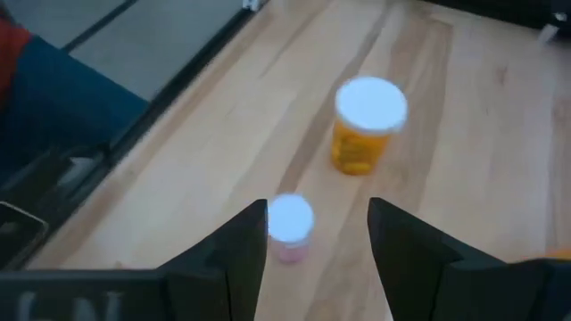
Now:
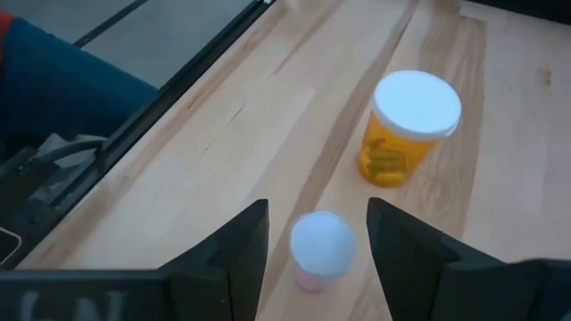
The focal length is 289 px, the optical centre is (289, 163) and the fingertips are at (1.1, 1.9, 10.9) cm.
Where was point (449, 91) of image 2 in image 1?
[397, 94]
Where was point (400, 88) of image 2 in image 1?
[358, 93]
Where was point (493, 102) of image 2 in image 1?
[453, 99]
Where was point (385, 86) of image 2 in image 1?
[346, 91]
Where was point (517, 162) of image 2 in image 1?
[469, 153]
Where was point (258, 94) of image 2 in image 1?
[246, 96]
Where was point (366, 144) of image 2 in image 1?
[336, 139]
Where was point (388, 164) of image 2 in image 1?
[356, 156]
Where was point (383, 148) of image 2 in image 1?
[352, 143]
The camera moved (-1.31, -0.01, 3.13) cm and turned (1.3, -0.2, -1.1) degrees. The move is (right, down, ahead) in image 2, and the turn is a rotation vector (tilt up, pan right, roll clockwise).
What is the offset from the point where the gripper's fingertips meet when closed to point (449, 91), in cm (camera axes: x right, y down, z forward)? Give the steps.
Match in image 1: (397, 94)
Lens distortion: small
With the camera's turn undone = (397, 94) rotated by (-1.3, 0.2, 1.1) degrees = (399, 103)
Shift in x = 399 − 449 = -50 px
Pixels from centre = 399 − 289 = 110 px
Depth = (focal length × move right − pixels from centre × move ahead) / shift = (289 × (-1.31) − 110 × 3.13) / (-50) = (-378.59 − 344.3) / (-50) = -722.89 / (-50) = 14.5 cm
Right of the camera = (x − centre x) × depth / focal length = (449 − 289) × 14.5 / 289 = 8.0 cm
Down from the camera = (y − centre y) × depth / focal length = (91 − 163) × 14.5 / 289 = -3.6 cm
From the fingertips = (right, down, depth) − fingertips = (8.0, -3.6, 14.5) − (1.1, 1.9, 10.9) = (6.9, -5.5, 3.6) cm
Would the fingertips close on that exact spot? no
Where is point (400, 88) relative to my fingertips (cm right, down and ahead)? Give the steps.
Match in image 1: (358, 93)
Lens distortion: small
With the camera's turn undone = (358, 93) rotated by (-1.3, 0.2, 1.1) degrees = (360, 101)
Shift in x = 360 − 400 = -40 px
Pixels from centre = 360 − 289 = 71 px
Depth = (focal length × move right − pixels from centre × move ahead) / shift = (289 × (-1.31) − 71 × 3.13) / (-40) = (-378.59 − 222.23) / (-40) = -600.82 / (-40) = 15.0 cm
Right of the camera = (x − centre x) × depth / focal length = (400 − 289) × 15.0 / 289 = 5.8 cm
Down from the camera = (y − centre y) × depth / focal length = (88 − 163) × 15.0 / 289 = -3.9 cm
From the fingertips = (right, down, depth) − fingertips = (5.8, -3.9, 15.0) − (1.1, 1.9, 10.9) = (4.7, -5.8, 4.1) cm
Would the fingertips close on that exact spot? no
